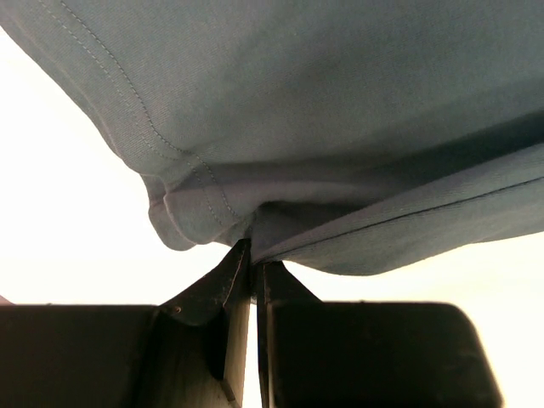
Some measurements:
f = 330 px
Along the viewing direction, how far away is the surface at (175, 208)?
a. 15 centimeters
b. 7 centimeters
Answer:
a.
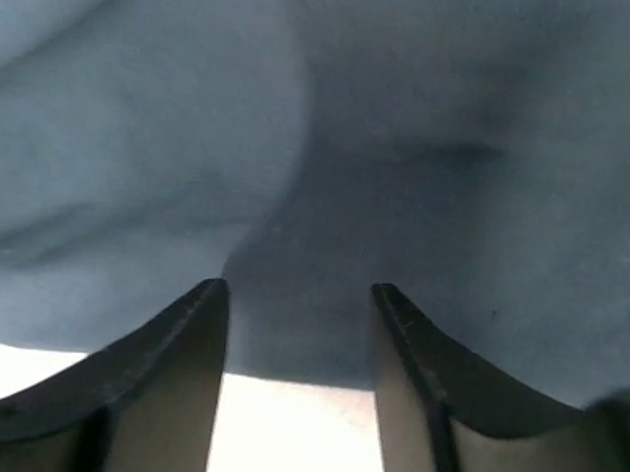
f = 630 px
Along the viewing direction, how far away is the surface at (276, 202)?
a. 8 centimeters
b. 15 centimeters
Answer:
b.
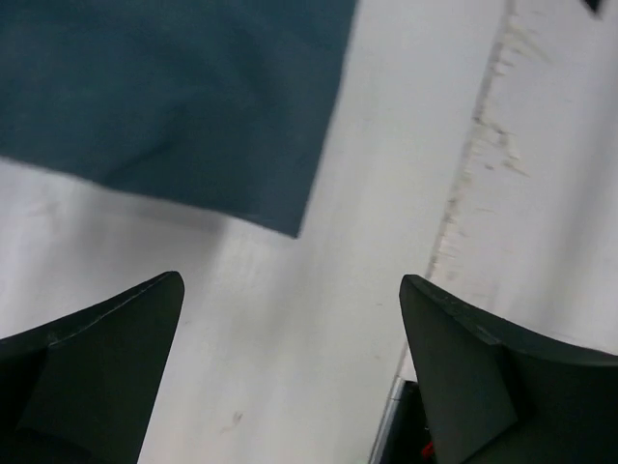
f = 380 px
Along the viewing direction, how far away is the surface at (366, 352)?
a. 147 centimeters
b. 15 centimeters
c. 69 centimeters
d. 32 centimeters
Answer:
d.
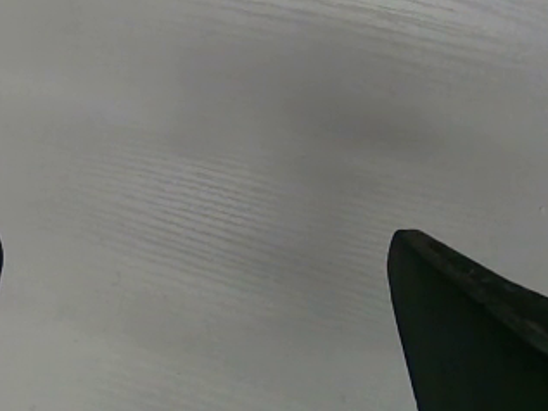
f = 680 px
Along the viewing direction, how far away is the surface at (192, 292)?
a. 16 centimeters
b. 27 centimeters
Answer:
b.
